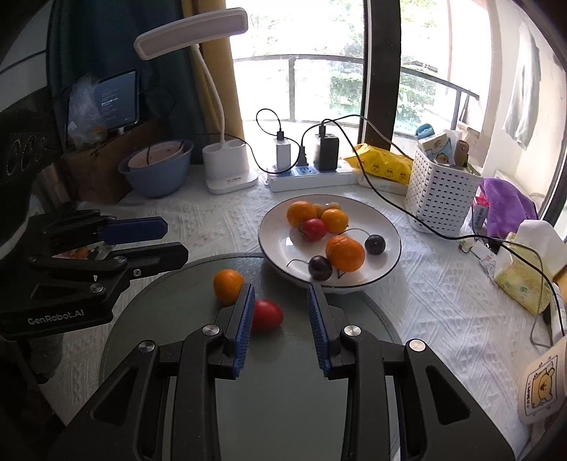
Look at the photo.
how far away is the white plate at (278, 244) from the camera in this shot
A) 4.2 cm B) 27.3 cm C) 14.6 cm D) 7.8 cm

B

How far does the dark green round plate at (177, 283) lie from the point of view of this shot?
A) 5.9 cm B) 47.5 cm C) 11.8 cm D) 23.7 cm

D

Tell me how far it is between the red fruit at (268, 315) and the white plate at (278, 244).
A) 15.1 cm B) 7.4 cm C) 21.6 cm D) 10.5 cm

D

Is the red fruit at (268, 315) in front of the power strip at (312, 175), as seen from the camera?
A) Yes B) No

A

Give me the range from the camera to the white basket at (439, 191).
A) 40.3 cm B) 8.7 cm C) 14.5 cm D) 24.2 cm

D

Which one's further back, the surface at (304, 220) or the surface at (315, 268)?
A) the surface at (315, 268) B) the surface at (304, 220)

B

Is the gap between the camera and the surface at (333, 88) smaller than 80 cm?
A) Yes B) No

B

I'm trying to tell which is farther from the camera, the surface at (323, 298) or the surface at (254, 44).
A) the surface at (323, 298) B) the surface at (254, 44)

B

